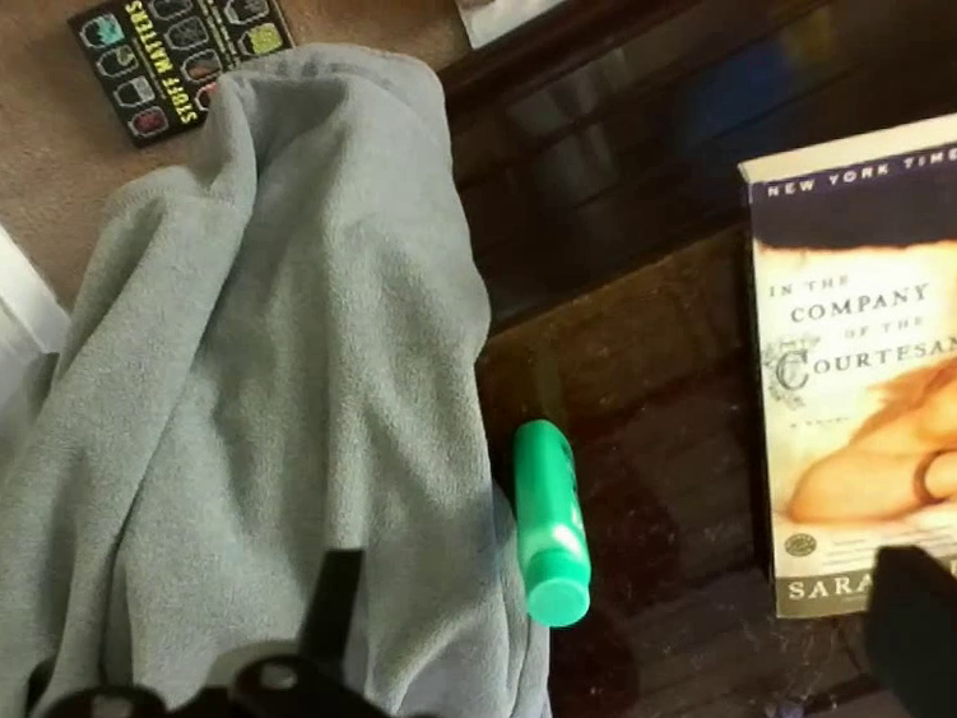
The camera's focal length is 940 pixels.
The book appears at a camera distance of 34.9 cm.
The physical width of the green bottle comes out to 2.5 cm.
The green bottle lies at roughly 34.2 cm from the camera.
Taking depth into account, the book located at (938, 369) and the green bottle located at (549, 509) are 15.5 cm apart.
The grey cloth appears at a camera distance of 37.7 cm.
